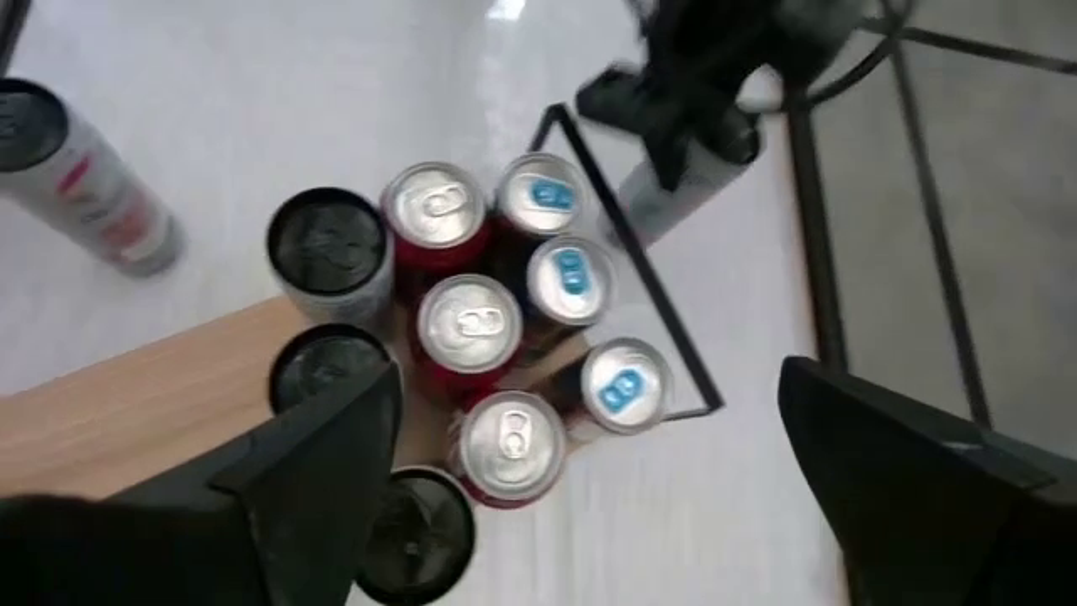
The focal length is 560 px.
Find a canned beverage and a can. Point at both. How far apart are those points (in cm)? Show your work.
Canned beverage: pixel (69, 179), depth ≈ 29.8 cm
Can: pixel (507, 438), depth ≈ 28.4 cm
Difference in the image plane ≈ 27.6 cm
Depth difference = 29.8 - 28.4 = 1.4 cm
Distance = √(difference in the image plane² + depth difference²) = √(27.6² + 1.4²) = 27.6 cm
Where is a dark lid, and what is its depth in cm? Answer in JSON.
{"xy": [31, 108], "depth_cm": 28.6}
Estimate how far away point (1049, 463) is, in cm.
7.3
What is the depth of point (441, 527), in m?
0.236
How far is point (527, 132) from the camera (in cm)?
53.5
